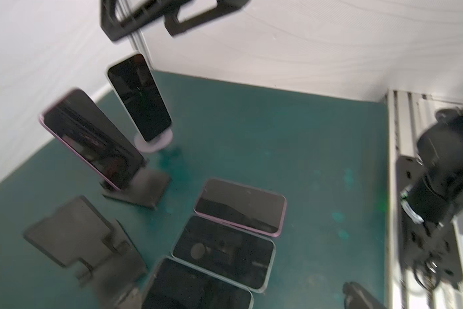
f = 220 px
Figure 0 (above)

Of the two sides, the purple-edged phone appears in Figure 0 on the left.
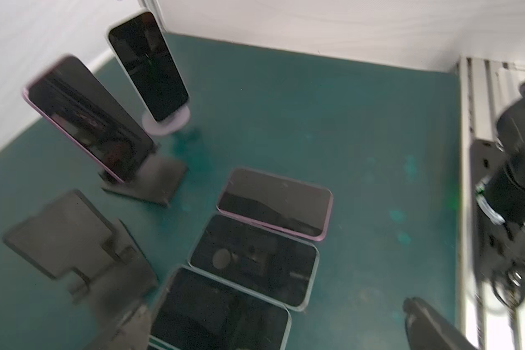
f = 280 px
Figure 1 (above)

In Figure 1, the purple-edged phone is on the left.
